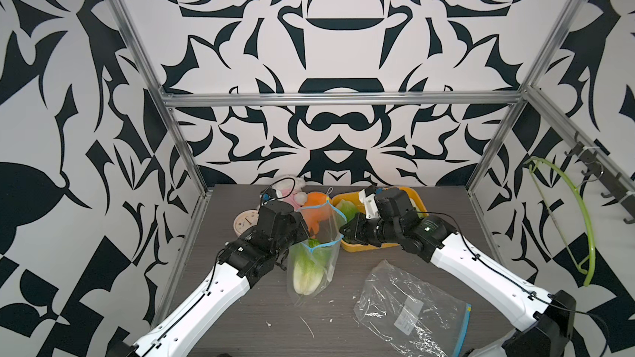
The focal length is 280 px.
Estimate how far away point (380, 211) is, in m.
0.589
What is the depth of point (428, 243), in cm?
52.0
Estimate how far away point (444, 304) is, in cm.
89.0
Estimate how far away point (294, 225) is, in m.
0.664
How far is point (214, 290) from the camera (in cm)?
46.7
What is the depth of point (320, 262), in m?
0.862
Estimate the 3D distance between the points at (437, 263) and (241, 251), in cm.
36.3
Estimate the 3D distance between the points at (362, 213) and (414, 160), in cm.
63.1
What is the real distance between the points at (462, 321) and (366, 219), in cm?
48.0
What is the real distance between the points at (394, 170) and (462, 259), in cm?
78.3
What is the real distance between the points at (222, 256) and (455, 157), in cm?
103.4
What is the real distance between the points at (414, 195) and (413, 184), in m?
0.167
